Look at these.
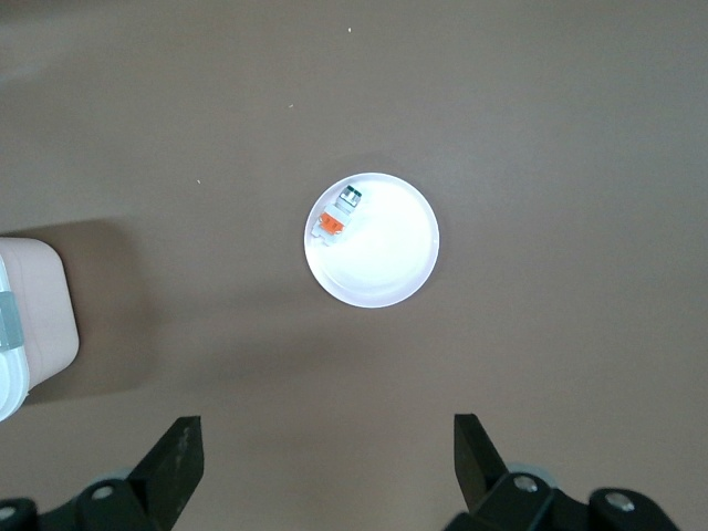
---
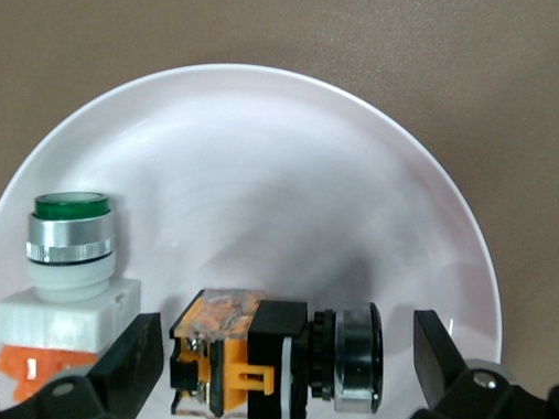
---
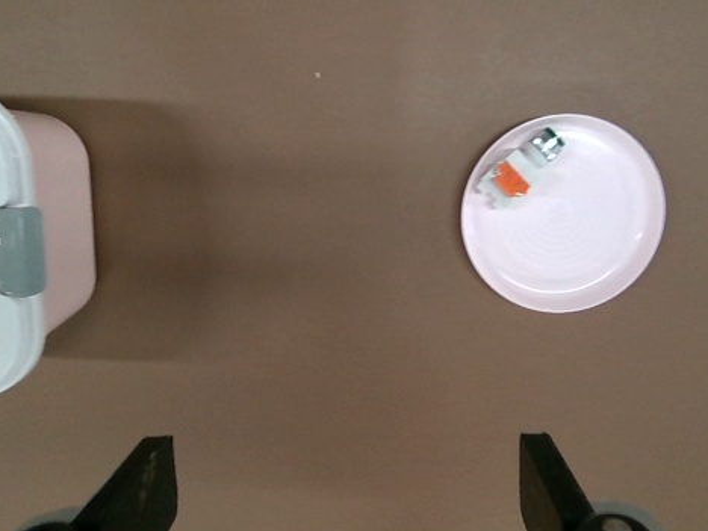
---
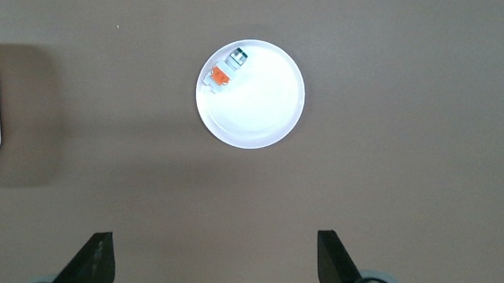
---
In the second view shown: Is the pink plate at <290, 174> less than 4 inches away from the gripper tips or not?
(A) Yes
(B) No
A
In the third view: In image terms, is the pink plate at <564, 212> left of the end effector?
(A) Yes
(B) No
B
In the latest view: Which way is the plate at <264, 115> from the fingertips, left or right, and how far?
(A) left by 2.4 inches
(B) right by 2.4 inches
B
